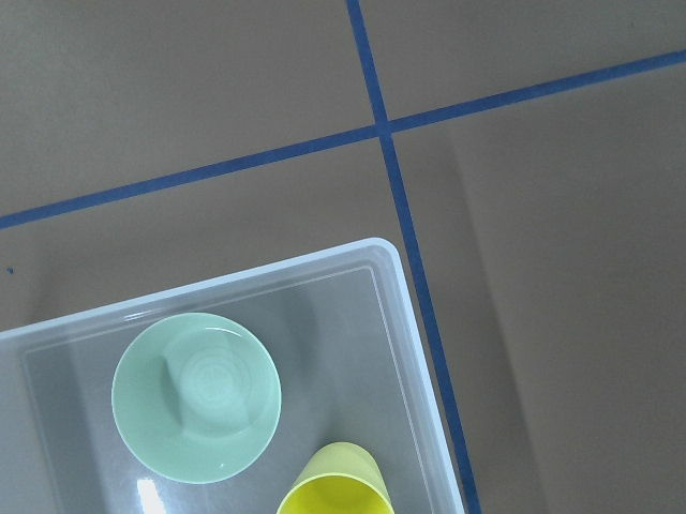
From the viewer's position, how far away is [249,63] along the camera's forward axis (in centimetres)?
39.1

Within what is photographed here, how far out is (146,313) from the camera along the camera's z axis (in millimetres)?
387

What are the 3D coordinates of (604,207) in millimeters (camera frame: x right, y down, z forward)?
(199, -40, 380)

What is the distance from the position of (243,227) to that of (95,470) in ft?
0.736

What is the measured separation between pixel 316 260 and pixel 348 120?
0.454ft

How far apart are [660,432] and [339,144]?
0.329m

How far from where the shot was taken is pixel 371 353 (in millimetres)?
384

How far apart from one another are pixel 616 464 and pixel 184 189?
0.393m

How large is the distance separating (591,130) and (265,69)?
25.6 centimetres

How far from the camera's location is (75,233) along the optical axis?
15.53 inches

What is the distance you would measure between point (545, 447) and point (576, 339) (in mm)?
85

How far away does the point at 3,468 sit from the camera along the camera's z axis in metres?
0.394

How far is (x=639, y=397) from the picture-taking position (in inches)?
14.83

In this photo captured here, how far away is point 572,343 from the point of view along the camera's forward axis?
37.9cm

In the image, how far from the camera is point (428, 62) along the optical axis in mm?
387

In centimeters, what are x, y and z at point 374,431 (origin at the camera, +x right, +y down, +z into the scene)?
(2.4, 13.2, 38.4)

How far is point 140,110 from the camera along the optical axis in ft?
1.291

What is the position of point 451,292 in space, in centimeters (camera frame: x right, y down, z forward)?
(8.3, 2.5, 38.3)
